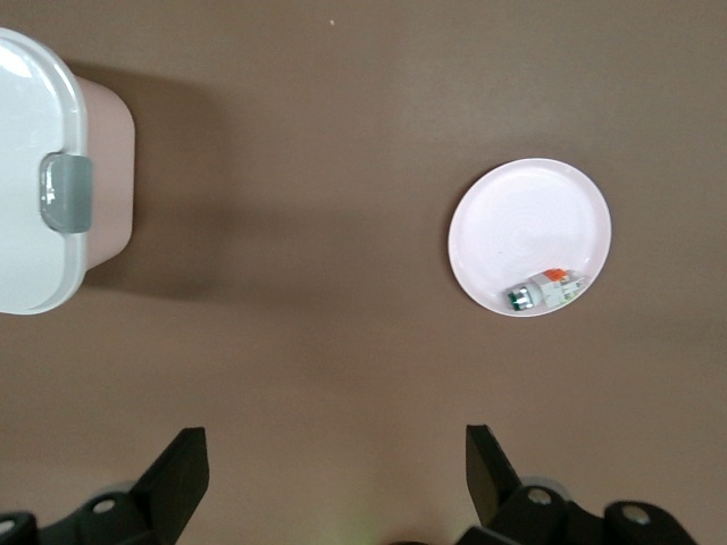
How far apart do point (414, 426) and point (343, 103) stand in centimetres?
41.5

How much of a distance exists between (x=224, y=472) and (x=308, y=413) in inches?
6.10

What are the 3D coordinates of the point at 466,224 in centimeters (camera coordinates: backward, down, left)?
(-51.4, -5.8, -11.7)

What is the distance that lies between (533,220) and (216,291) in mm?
392

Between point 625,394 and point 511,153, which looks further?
point 625,394

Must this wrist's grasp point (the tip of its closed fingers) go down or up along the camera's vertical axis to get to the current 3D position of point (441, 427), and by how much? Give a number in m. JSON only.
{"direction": "down", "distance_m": 0.145}

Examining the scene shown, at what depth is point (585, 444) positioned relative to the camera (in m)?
0.59

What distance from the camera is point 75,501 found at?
2.072 feet

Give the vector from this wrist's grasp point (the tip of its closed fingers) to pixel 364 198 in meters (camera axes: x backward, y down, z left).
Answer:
(-0.349, -0.148, -0.008)

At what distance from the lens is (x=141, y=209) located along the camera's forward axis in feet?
1.71

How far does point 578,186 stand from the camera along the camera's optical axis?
0.50m

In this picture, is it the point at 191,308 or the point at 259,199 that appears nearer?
the point at 259,199

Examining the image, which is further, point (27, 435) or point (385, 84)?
point (27, 435)

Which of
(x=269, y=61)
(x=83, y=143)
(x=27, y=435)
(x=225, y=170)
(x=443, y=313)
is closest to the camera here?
(x=83, y=143)

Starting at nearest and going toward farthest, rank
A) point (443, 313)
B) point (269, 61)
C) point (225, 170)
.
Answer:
point (269, 61) < point (225, 170) < point (443, 313)

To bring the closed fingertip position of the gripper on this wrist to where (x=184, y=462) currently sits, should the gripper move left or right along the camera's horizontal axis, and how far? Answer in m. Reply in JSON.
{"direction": "left", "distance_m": 0.043}

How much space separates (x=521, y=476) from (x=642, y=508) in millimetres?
575

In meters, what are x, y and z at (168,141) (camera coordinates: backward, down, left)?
(-0.502, -0.153, 0.227)

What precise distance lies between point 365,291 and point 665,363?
393 millimetres

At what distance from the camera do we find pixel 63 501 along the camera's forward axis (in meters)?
0.63

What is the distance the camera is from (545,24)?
0.46 m

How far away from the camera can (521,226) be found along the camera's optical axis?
51.4cm

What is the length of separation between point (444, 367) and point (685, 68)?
429 mm

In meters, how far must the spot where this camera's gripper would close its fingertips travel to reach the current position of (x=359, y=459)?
0.48

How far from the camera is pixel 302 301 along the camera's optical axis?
546 mm

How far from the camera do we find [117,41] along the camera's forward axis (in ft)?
1.56

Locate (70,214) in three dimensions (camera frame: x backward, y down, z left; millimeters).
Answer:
(-365, -51, 248)
